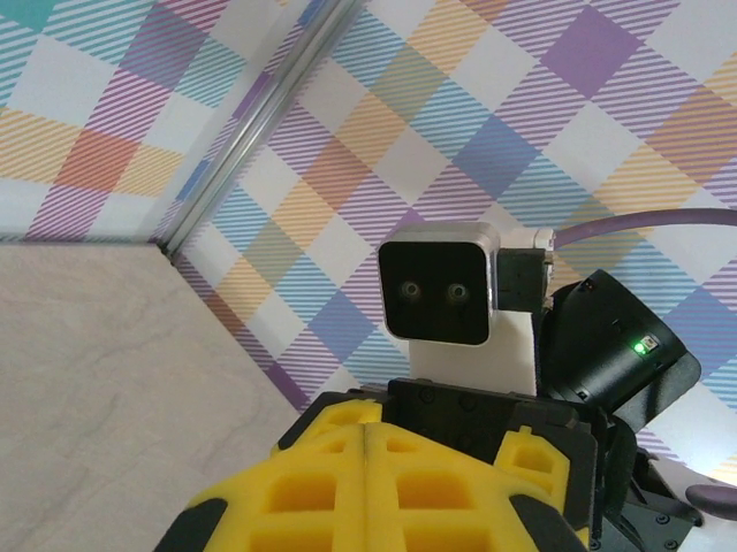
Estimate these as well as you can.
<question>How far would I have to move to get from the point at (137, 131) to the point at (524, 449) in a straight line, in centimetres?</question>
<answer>Approx. 64.7 centimetres.</answer>
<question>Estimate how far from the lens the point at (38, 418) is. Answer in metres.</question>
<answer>Approx. 0.420 metres.</answer>
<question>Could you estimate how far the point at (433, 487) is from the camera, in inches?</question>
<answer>Approx. 2.8 inches.</answer>
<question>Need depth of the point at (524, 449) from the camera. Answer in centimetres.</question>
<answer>Approx. 13.2 centimetres.</answer>
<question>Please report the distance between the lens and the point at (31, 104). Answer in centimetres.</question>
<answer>Approx. 48.5 centimetres.</answer>
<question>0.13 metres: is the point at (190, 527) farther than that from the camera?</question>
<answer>No.</answer>
